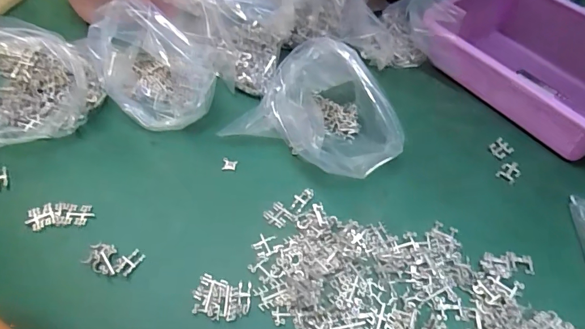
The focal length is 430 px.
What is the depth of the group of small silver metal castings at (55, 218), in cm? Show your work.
Opposite edges: (24, 222), (95, 214)
True size ≈ 7.6 cm
Apparent size = √((95 - 24)² + (222 - 214)²) = 71 px
Distance = focal length · true size / apparent size = 430 · 7.6 / 71 = 46.0 cm
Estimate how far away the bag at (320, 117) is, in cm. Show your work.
Opposite edges: (218, 132), (403, 146)
True size ≈ 21.8 cm
Apparent size = √((403 - 218)² + (146 - 132)²) = 186 px
Distance = focal length · true size / apparent size = 430 · 21.8 / 186 = 50.4 cm
